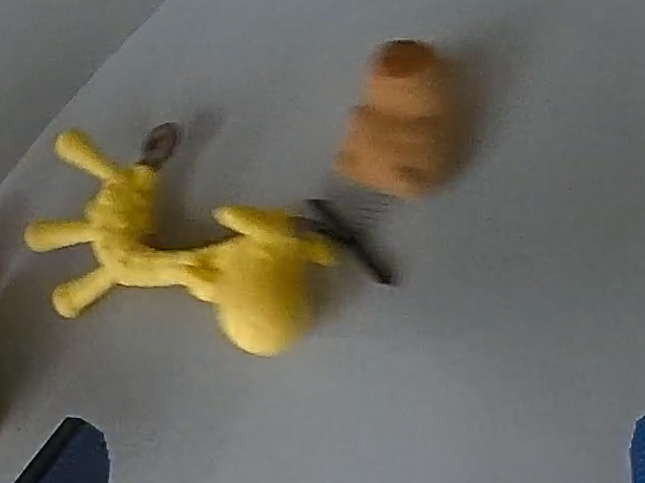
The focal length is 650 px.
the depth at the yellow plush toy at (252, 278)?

approx. 0.172 m

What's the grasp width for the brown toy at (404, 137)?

approx. 0.029 m

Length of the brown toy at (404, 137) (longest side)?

approx. 0.042 m

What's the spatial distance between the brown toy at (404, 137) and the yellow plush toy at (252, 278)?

approx. 0.056 m

